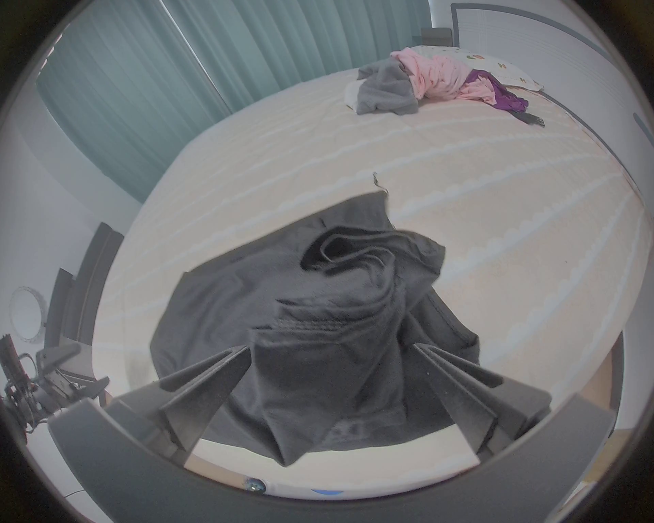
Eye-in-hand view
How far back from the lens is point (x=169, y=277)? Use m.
0.237 m.
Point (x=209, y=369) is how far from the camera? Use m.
0.060 m.
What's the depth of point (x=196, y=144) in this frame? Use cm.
73.6 cm.
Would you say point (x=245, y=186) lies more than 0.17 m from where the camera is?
Yes.
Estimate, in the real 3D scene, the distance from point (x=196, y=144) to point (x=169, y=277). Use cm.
97.2 cm.
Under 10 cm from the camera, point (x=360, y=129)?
No.
